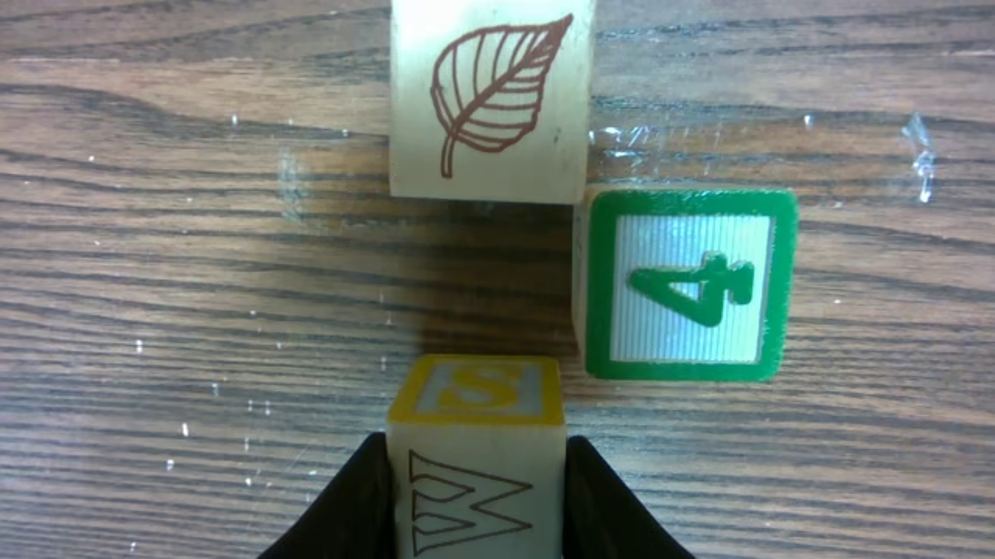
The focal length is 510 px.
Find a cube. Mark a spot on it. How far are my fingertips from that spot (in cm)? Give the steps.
Where the fingertips would meet: at (491, 462), depth ≈ 9.5 cm
Cube: at (474, 416), depth ≈ 8.3 cm
Ahead = object depth − fingertip depth = 8.3 − 9.5 = -1.2 cm
Right of the fingertips ≈ -0.3 cm
Down from the fingertips ≈ -1.2 cm
Distance = √(ahead² + right² + down²) = √((-1.2)² + (-0.3)² + (-1.2)²) = 1.7 cm
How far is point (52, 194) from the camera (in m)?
0.112
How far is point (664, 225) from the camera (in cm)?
7.4
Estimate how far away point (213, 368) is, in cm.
11.7
